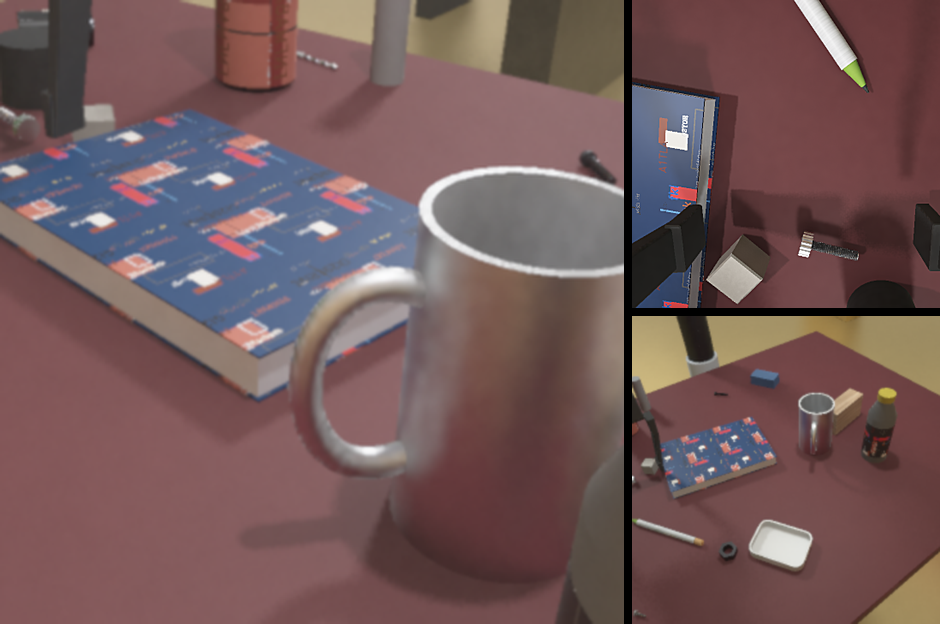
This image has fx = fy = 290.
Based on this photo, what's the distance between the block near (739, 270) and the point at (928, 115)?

13.3 cm

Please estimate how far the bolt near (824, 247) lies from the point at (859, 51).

11.1 cm

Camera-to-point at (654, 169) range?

15.7 cm

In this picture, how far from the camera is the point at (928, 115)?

14.9 cm

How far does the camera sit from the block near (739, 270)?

16.1 cm

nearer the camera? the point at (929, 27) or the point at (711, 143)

the point at (929, 27)

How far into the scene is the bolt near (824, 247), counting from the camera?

16.6 cm

